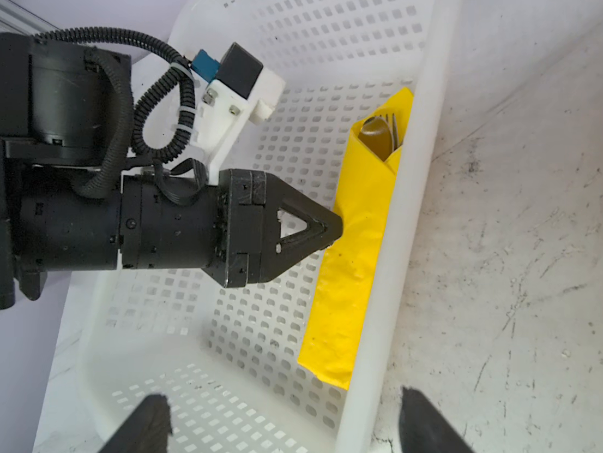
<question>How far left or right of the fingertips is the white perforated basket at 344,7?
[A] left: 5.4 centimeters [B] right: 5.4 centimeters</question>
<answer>[B]</answer>
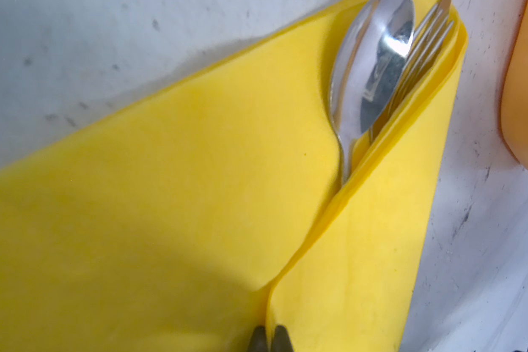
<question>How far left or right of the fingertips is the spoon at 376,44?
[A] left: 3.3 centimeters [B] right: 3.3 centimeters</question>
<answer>[B]</answer>
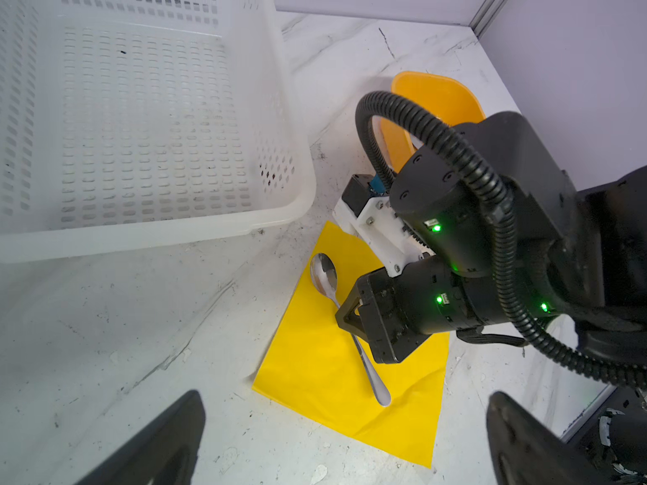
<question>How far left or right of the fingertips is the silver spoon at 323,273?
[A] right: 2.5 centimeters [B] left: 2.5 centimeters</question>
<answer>[B]</answer>
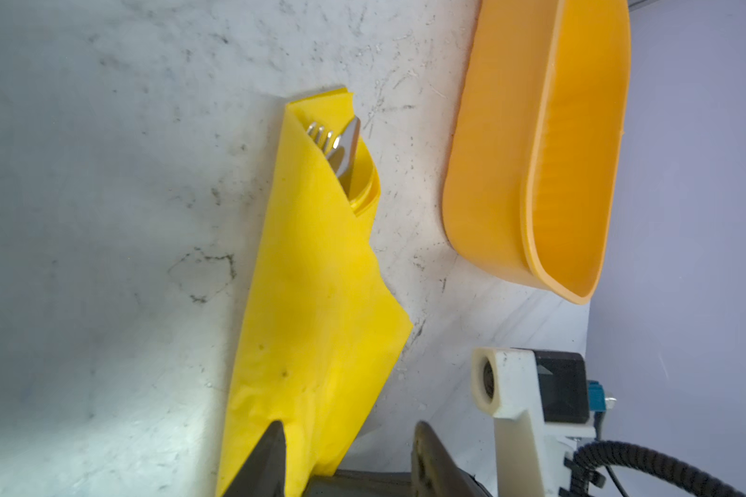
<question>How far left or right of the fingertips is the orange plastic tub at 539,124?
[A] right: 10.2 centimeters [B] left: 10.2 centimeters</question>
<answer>[A]</answer>
